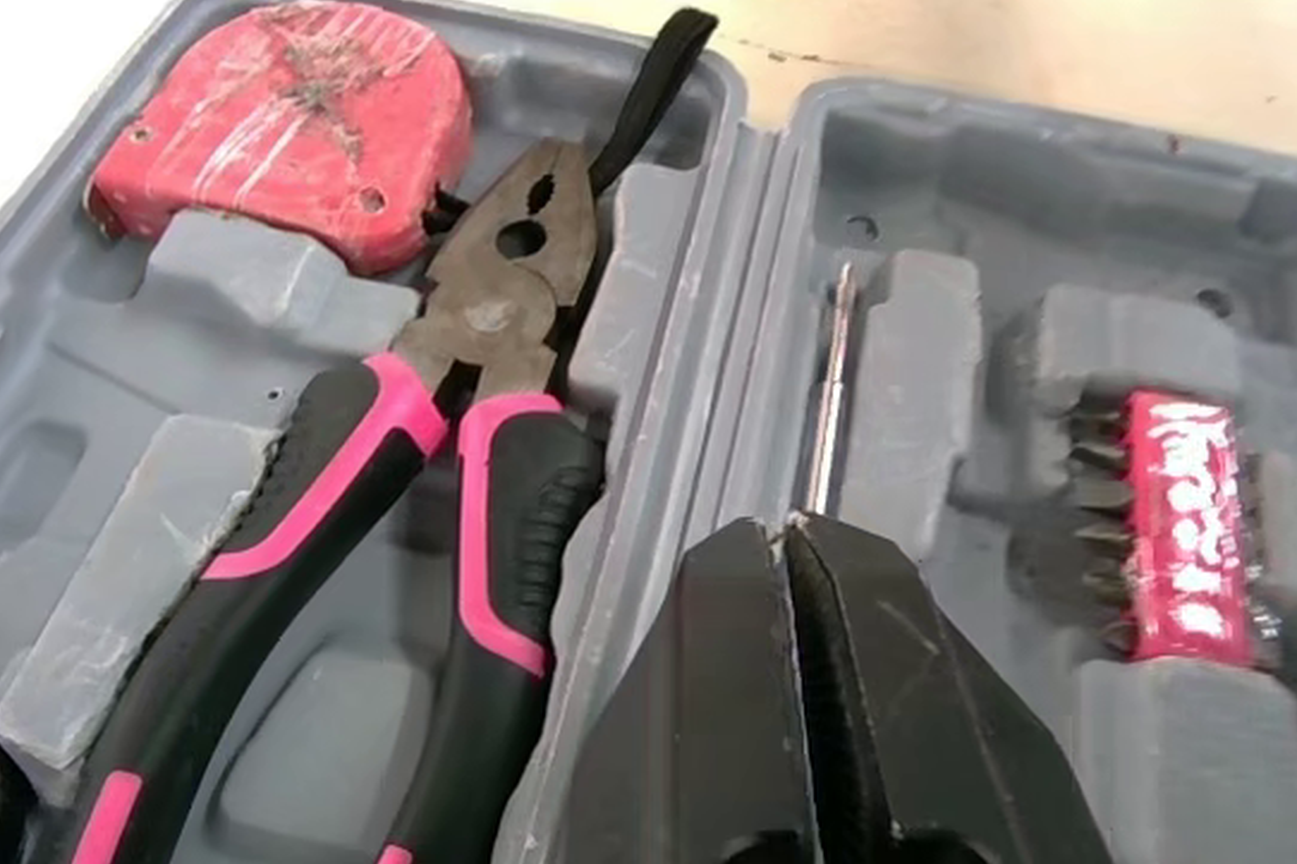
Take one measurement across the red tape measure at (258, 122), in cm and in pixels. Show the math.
Actual span ≈ 5.6 cm
Edges: (146, 105), (465, 155)
Span in pixels = sqrt((465 - 146)^2 + (155 - 105)^2) = 323 px
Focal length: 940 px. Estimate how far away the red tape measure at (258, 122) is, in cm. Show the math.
Depth = focal length * actual span / span in pixels = 940 * 5.6 / 323 = 16.3 cm
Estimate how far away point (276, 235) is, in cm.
15.2
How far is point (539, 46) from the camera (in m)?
0.180
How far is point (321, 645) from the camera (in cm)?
12.9
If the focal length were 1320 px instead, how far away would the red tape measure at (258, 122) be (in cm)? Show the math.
Depth = focal length * actual span / span in pixels = 1320 * 5.6 / 323 = 22.9 cm
